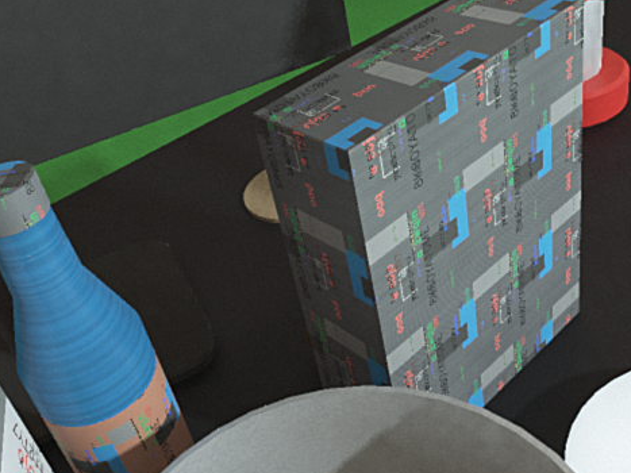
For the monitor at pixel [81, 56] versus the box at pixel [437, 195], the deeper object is the monitor.
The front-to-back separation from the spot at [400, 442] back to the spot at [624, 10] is fifty centimetres.
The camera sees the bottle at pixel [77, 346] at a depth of thirty-four centimetres.
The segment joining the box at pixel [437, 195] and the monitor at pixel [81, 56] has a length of twenty-five centimetres.
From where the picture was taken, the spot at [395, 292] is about thirty-six centimetres away.
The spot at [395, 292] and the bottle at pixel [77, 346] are fourteen centimetres apart.
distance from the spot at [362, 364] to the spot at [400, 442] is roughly five centimetres
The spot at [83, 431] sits thirty-six centimetres from the camera.
